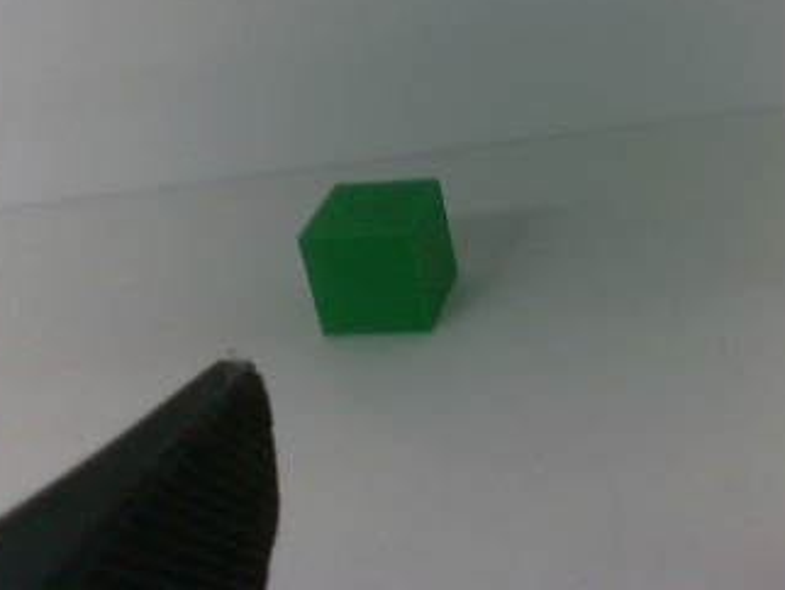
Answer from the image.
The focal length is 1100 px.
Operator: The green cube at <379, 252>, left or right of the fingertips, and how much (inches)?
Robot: 3.2 inches left, more or less.
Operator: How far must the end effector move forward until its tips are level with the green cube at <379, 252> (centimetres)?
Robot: About 32.4 centimetres.
